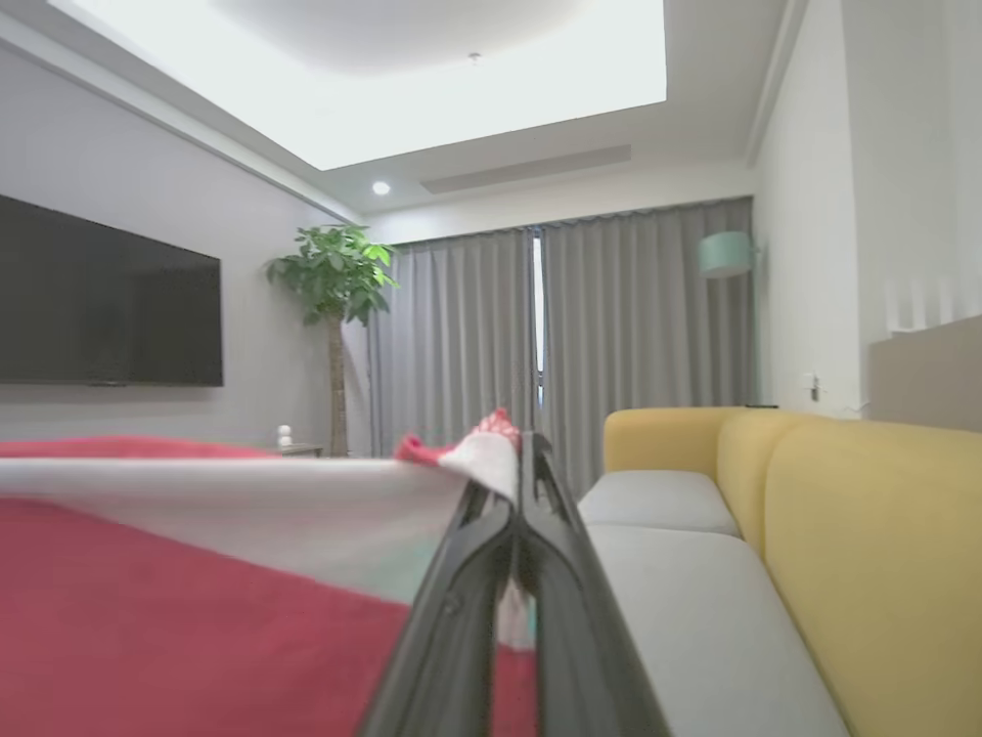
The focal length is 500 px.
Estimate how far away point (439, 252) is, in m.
3.998
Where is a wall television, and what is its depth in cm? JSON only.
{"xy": [77, 292], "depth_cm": 206.3}
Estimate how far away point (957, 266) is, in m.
1.406
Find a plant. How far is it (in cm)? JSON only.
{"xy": [332, 277], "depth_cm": 323.3}
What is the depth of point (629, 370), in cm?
357.2
